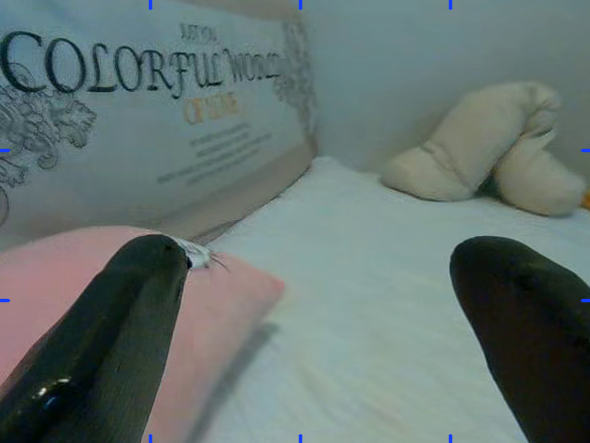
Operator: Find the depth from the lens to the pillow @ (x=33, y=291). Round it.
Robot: 11 inches
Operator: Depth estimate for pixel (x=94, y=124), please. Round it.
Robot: 19 inches
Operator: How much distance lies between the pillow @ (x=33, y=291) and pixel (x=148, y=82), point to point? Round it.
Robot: 15 inches
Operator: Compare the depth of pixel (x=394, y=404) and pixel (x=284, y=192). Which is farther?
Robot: pixel (x=284, y=192)
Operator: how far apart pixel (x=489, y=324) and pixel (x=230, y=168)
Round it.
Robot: 28 inches
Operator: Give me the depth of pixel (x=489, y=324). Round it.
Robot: 4 inches
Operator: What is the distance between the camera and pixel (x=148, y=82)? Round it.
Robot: 23 inches
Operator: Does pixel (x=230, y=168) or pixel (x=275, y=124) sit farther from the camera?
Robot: pixel (x=275, y=124)
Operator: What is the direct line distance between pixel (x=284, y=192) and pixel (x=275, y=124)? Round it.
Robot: 6 inches
